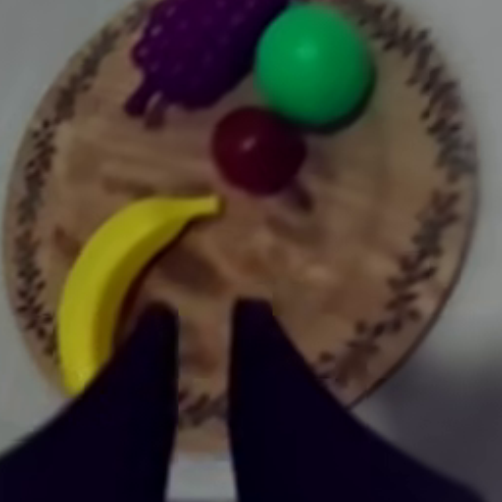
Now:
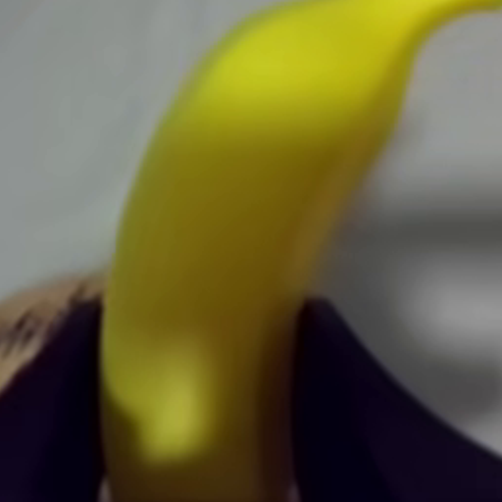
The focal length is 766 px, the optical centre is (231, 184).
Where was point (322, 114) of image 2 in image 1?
out of view
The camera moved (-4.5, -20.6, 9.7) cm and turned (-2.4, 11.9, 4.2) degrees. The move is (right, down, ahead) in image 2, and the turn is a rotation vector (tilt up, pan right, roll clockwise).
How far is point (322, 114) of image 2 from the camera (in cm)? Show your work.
In image 1: out of view, so can't triangulate
Estimated depth ≈ 12.1 cm
